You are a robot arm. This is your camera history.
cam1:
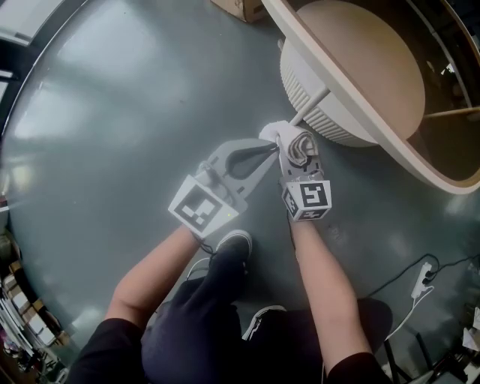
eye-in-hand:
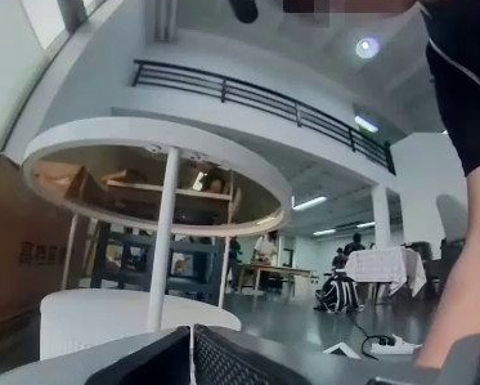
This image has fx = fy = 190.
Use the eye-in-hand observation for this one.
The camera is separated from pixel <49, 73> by 4 ft.
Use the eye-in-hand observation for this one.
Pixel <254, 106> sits 12 ft from the camera.
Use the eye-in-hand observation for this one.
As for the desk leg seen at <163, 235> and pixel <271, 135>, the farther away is pixel <271, 135>.
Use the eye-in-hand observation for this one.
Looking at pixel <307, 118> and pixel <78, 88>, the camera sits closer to pixel <78, 88>.
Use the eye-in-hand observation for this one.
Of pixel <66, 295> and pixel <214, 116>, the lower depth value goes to pixel <66, 295>.
